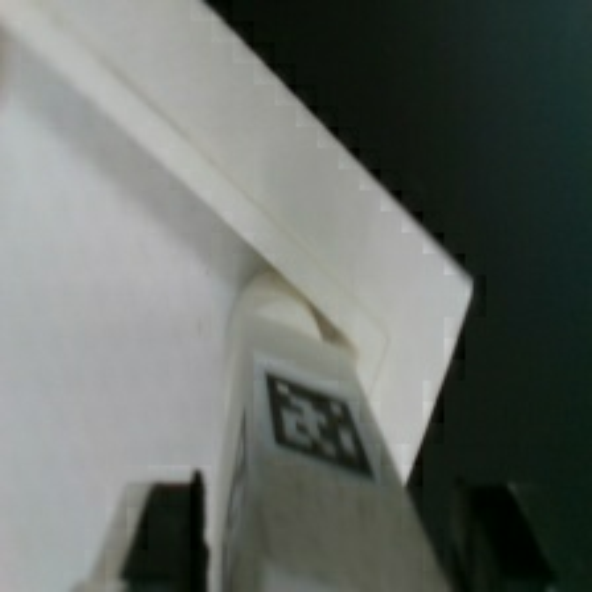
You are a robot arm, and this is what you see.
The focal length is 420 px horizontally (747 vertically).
How far apart, point to point, are the surface at (x=265, y=173) and the surface at (x=426, y=511)? Round it. Don't use digits. Eleven centimetres
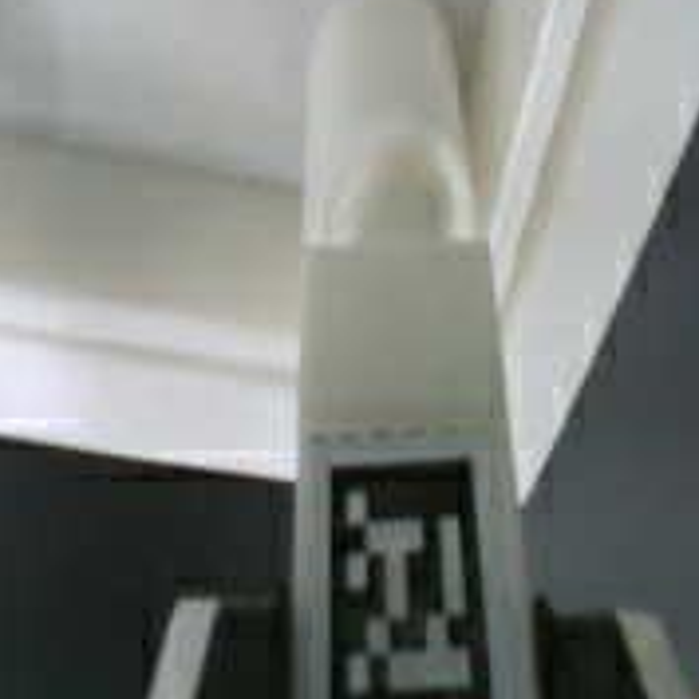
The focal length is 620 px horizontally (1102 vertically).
How far apart, point to point, are the surface at (x=578, y=227) and the surface at (x=234, y=274)? Round it. Don't use digits. Seven centimetres
